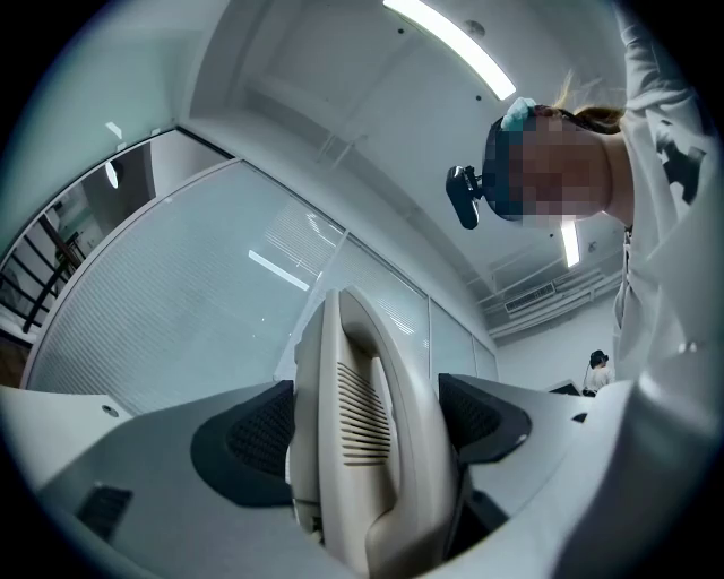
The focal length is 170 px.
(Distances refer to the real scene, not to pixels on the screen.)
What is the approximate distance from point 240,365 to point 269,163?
1.438 m

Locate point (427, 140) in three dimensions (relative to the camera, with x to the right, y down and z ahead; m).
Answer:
(0.644, -1.524, 1.332)

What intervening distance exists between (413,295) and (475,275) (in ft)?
5.628

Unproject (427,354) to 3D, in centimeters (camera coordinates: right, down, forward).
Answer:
(51.0, 51.0, 127.1)

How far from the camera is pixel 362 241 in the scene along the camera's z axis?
135.5cm

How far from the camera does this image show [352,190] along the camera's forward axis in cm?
163.4

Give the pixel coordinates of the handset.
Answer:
(362, 452)

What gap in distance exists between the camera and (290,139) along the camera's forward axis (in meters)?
1.401

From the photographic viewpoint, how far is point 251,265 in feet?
2.450

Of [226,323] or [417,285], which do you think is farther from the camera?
[417,285]

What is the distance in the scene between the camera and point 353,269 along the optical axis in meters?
1.174

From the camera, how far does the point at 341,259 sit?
44.91 inches

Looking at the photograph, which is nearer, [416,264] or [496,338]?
[416,264]

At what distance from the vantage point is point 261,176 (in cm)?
99.0

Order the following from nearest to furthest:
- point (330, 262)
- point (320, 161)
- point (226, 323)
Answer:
1. point (226, 323)
2. point (330, 262)
3. point (320, 161)

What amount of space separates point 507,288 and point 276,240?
3.215 metres

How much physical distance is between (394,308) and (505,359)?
261.1 centimetres

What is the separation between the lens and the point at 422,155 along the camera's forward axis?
145.1cm
